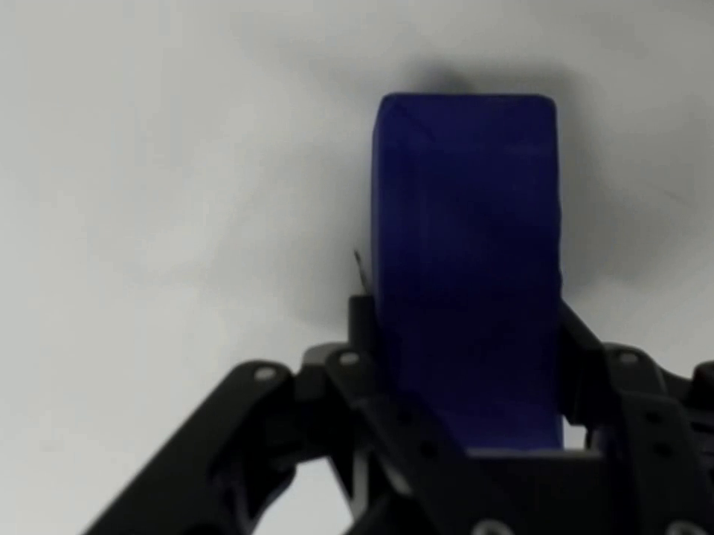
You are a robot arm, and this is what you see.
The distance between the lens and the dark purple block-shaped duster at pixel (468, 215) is 5 inches.
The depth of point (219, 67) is 7 inches.
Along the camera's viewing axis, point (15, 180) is 7 inches out.
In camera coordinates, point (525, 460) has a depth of 4 inches.
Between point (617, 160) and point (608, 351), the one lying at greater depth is point (617, 160).
